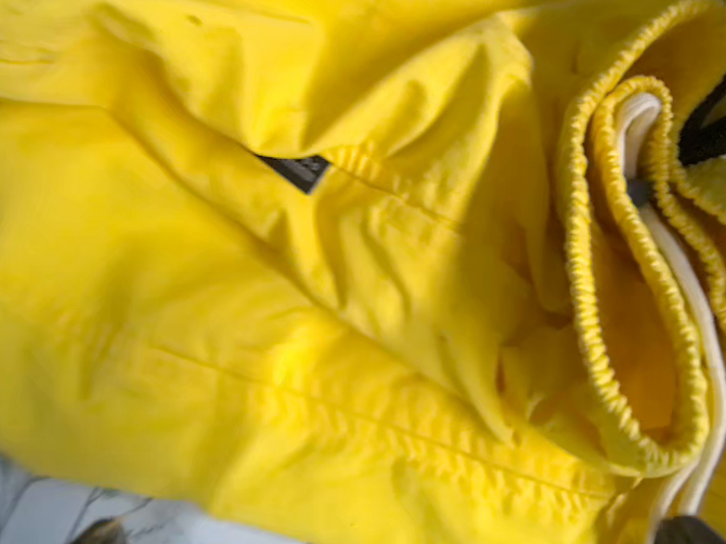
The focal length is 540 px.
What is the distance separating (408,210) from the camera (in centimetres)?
17.4

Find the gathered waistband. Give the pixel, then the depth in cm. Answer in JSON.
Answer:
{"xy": [644, 276], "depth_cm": 16.3}

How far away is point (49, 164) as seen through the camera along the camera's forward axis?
0.17 meters

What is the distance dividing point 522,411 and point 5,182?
175 millimetres

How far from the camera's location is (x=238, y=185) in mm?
176

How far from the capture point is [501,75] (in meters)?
0.17

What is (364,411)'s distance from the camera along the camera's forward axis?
7.20 inches

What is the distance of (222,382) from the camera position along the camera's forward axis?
175 millimetres

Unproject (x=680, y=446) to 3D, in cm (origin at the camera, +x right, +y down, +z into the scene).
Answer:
(9.0, 4.6, 15.1)

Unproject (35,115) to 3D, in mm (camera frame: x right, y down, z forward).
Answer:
(-101, -46, 171)

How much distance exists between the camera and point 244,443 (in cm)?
17.6

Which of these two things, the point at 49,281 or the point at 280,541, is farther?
the point at 280,541

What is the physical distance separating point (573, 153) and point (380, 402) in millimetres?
96

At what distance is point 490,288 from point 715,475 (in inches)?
3.82

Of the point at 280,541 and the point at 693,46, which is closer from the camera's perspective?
the point at 693,46

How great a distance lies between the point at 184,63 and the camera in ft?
0.52

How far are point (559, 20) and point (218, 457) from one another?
18.6cm
